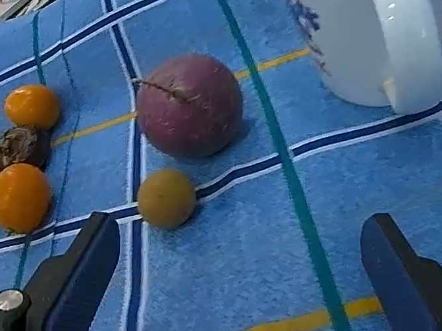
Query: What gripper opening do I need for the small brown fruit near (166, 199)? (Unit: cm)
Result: 2.8 cm.
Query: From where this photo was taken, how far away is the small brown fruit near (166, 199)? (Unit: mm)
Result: 171 mm.
